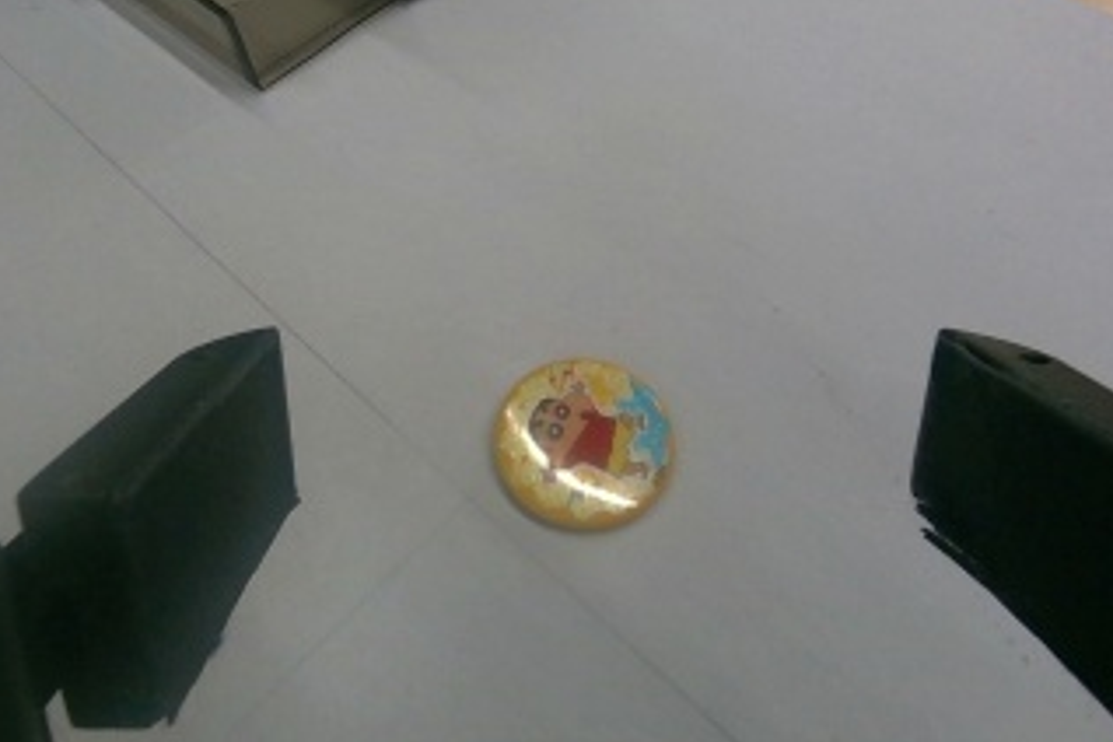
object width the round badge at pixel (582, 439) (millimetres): 43
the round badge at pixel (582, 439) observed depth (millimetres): 183
